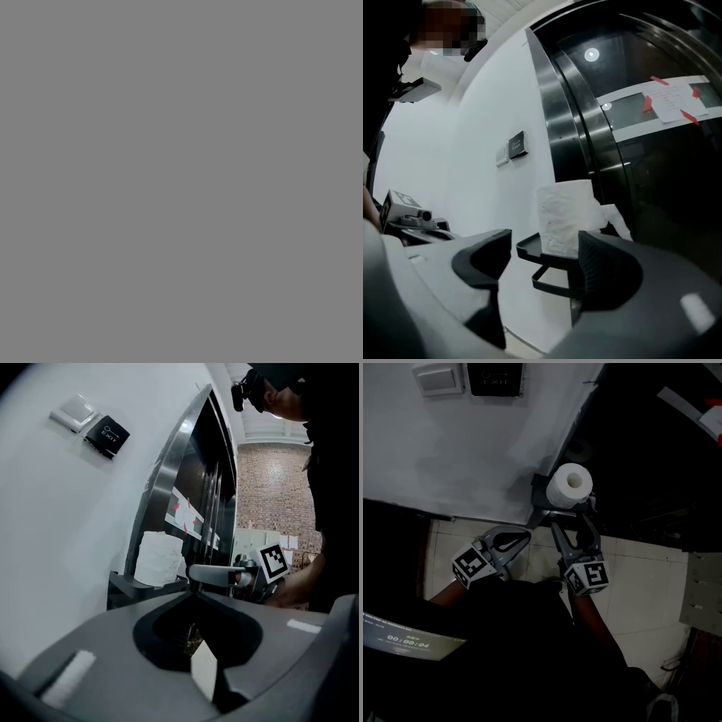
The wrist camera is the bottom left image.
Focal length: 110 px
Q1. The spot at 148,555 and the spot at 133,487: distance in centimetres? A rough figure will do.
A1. 22

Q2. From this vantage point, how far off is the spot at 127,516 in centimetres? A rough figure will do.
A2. 29

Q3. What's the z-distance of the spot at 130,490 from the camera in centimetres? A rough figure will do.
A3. 29

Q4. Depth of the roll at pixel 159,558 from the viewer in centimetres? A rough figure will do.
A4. 21

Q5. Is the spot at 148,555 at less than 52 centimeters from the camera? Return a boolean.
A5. True

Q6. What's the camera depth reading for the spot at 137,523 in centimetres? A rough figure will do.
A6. 27

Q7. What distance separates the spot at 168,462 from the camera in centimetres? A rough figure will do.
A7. 31

